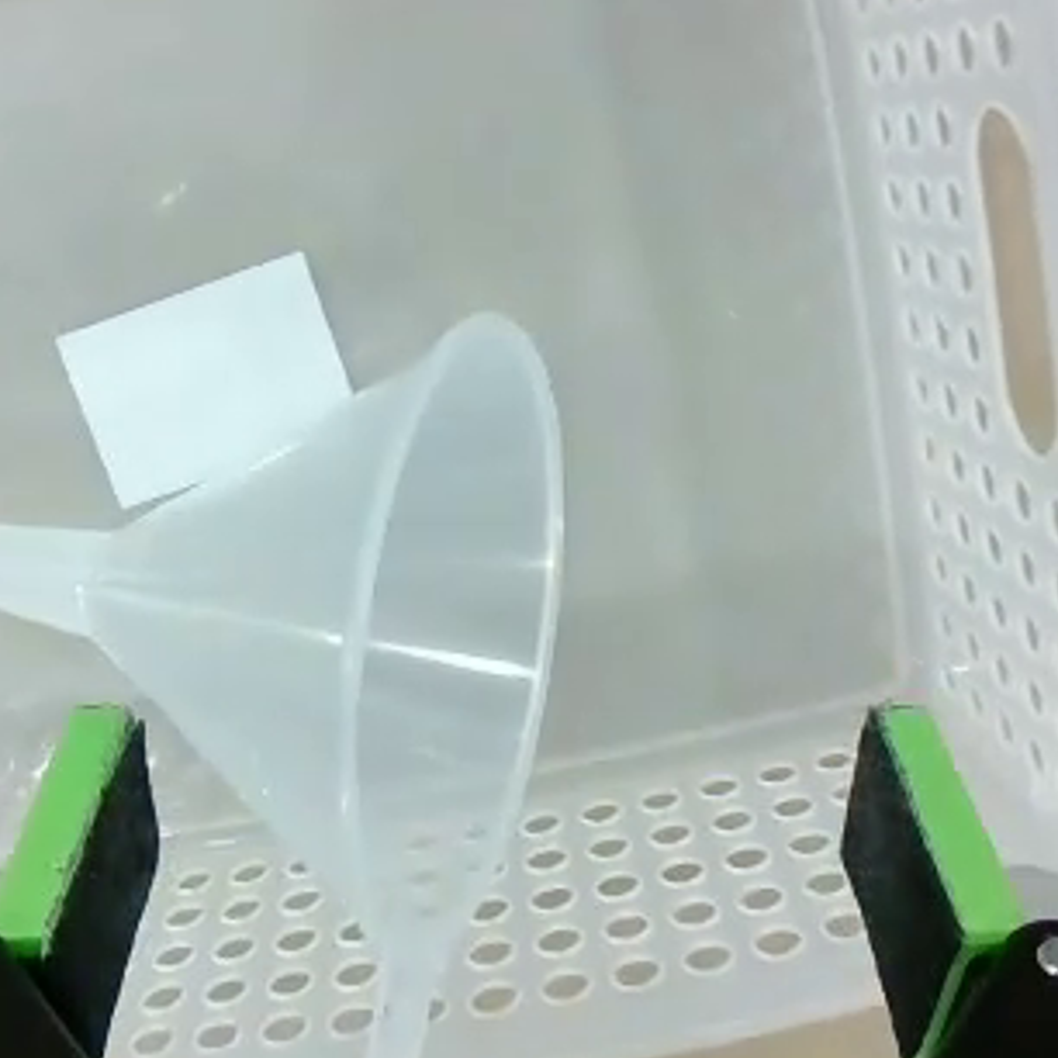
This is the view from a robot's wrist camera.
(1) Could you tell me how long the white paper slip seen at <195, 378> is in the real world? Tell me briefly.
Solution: 51 mm or so.
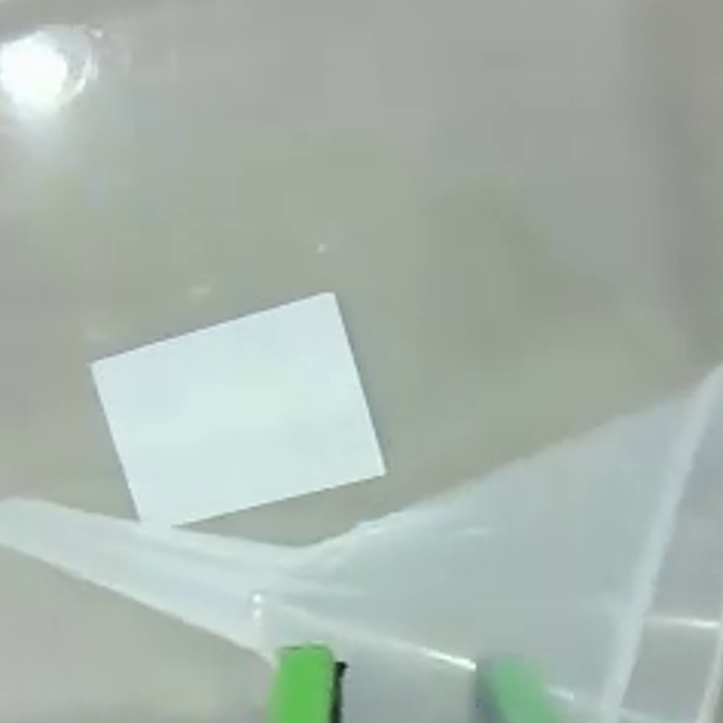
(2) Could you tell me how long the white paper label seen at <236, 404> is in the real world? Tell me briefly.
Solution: 51 mm or so.
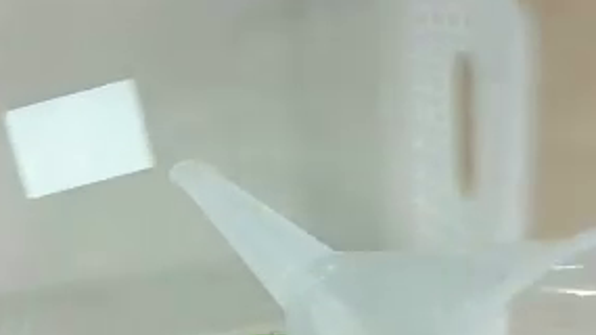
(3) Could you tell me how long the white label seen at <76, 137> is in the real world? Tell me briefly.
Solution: 53 mm or so.
